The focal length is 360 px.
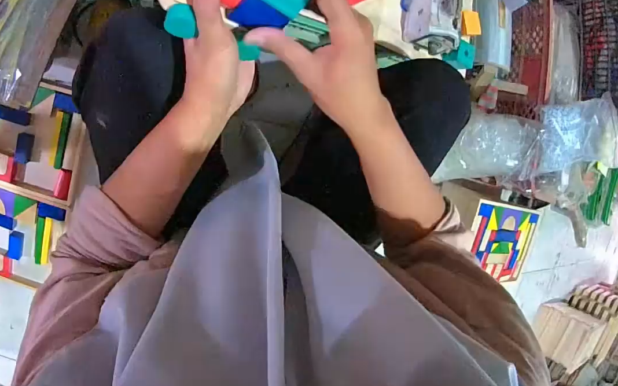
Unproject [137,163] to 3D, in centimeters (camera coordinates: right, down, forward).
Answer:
(-15.3, -2.4, 29.1)

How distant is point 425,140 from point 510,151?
390 mm

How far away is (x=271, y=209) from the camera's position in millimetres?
303

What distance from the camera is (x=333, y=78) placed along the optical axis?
0.261m

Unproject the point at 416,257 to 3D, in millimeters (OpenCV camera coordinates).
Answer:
(111, 67, 351)

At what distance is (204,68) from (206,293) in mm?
170

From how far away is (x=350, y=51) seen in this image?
24.4 centimetres

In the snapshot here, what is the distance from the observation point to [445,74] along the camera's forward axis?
42.2 cm

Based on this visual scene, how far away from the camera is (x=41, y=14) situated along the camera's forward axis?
1.199ft

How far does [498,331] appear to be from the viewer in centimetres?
23.6

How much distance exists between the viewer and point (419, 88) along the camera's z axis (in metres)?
0.431

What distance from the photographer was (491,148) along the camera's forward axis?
28.27 inches

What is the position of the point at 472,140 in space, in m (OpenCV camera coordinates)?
(0.377, -0.103, 0.746)

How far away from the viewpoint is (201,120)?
0.922 feet
